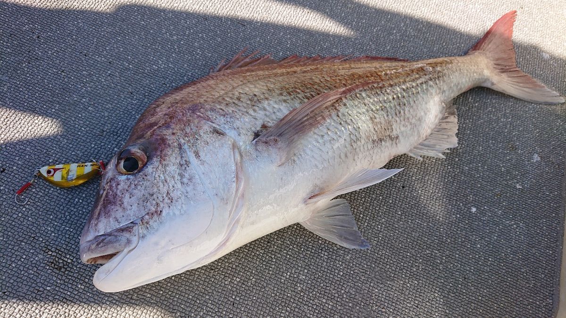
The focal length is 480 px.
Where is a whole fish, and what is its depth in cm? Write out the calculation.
Location: (277, 150)
Edge pixels: (83, 232), (514, 55)
Span in pixels = √((514 − 83)² + (232 − 55)²) = 466 px
True span ≈ 56.7 cm
Distance from the camera = focal length × true span / span in pixels = 480 × 56.7 / 466 = 58.4 cm
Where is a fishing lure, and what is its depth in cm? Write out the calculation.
Location: (65, 175)
Edge pixels: (16, 191), (104, 166)
Span in pixels = √((104 − 16)² + (191 − 166)²) = 91 px
True span ≈ 12.4 cm
Distance from the camera = focal length × true span / span in pixels = 480 × 12.4 / 91 = 65.4 cm
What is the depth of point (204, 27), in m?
0.847
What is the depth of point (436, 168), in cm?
76.7
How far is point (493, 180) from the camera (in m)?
0.769
